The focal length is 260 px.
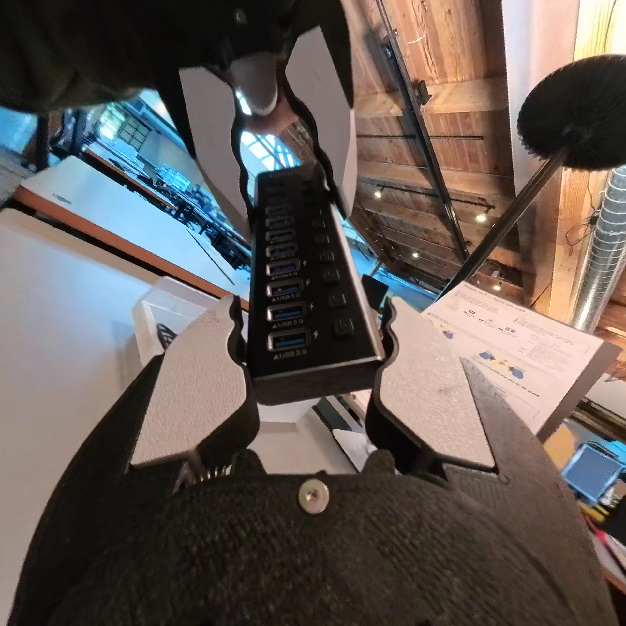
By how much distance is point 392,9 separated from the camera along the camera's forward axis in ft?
8.145

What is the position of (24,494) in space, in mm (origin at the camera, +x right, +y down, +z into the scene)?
(-197, 124, 179)

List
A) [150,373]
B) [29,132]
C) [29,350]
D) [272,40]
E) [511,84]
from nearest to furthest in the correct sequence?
[150,373]
[272,40]
[29,350]
[511,84]
[29,132]

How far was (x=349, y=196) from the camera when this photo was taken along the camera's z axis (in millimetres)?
160

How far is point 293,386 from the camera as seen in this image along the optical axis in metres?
0.098

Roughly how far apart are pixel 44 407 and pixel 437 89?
12.810ft

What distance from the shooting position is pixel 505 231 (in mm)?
899

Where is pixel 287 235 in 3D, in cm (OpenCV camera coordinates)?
(-1.4, -4.2, 14.2)

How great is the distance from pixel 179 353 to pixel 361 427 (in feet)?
2.329

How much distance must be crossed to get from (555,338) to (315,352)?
2.104 ft

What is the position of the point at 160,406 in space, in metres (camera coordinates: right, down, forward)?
(-0.041, 0.025, 0.071)

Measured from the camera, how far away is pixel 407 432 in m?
0.065

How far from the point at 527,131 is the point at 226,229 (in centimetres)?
446.3

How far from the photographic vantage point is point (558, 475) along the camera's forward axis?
5.7 centimetres

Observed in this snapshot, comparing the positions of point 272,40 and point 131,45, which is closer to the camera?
point 272,40

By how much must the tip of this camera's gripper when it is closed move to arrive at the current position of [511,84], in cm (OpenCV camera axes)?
(101.5, -116.1, 120.1)

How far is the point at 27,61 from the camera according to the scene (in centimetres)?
18.1

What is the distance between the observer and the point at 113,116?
4818mm

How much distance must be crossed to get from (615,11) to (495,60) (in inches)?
51.44

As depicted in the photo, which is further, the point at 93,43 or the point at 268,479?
the point at 93,43

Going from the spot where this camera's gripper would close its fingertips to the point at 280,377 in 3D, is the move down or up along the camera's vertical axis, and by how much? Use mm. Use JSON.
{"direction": "down", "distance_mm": 30}

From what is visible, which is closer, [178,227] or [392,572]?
[392,572]

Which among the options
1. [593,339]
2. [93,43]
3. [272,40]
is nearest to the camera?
[272,40]

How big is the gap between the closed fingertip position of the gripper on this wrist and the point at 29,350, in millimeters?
328

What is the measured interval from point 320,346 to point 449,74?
3791mm

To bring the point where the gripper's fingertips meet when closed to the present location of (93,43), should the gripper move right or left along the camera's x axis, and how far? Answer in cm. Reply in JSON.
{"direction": "left", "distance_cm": 15.0}

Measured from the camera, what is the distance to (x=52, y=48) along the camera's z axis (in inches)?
7.12
